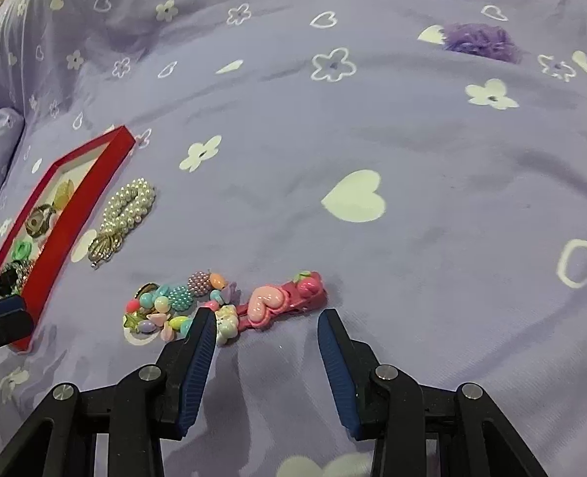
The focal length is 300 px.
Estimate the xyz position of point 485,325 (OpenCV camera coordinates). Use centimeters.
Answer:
(8.2, 3.6, 10.5)

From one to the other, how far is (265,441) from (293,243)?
0.103 meters

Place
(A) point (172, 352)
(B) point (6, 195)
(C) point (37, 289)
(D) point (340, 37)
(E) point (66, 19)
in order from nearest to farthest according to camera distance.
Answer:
(A) point (172, 352) → (C) point (37, 289) → (D) point (340, 37) → (E) point (66, 19) → (B) point (6, 195)

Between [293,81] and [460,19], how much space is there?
0.792ft

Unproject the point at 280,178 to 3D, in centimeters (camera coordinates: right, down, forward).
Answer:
(-0.8, -4.0, 19.7)

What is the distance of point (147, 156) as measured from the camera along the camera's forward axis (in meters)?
0.291

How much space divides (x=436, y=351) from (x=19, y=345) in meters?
0.313

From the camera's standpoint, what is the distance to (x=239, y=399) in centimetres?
11.3

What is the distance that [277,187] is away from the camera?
0.193 meters

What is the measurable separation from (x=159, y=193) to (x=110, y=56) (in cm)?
43.6

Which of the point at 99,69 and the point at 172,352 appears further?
the point at 99,69

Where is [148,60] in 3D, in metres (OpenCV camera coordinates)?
(-0.249, -0.318, 0.422)

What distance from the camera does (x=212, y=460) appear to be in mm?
93

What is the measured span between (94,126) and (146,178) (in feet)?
0.980

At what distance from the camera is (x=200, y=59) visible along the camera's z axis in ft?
1.190

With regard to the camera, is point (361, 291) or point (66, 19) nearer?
point (361, 291)

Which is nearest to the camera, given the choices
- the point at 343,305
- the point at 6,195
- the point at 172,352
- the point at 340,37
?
the point at 172,352

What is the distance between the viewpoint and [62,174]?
394 mm

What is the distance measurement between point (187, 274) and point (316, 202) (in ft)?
0.293

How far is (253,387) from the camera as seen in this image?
0.383ft

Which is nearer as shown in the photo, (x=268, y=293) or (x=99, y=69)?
(x=268, y=293)

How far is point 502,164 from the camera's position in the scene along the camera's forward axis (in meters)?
0.146

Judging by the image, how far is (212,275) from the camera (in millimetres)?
160
